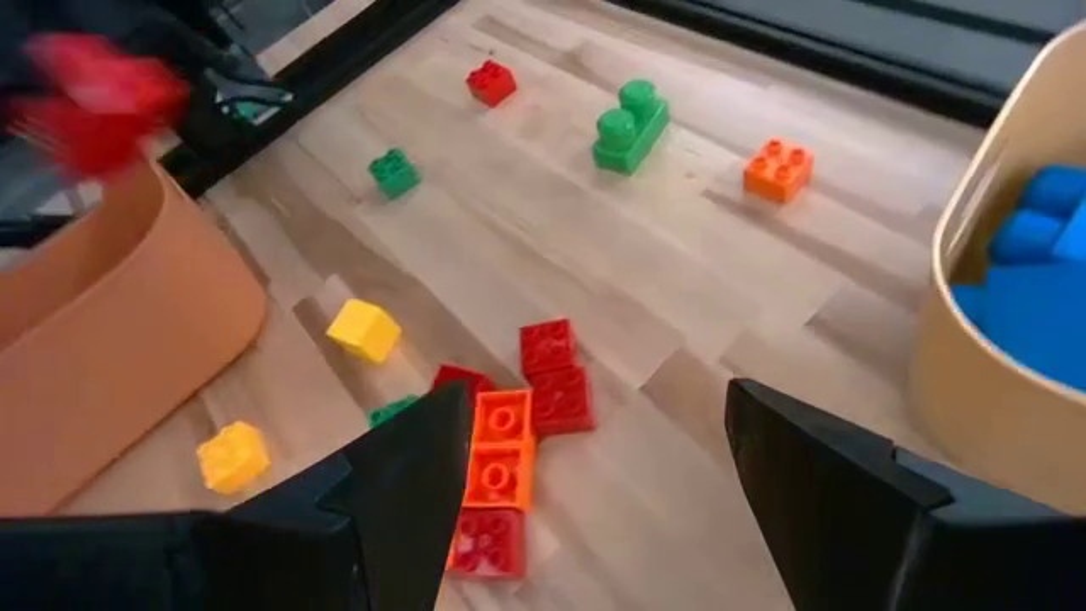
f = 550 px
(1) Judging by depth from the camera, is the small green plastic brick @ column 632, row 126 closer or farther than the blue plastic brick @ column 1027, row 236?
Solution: farther
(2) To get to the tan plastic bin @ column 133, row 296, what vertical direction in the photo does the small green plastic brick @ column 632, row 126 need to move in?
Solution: down
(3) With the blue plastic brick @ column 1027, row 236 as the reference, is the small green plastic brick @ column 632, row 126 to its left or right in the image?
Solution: left
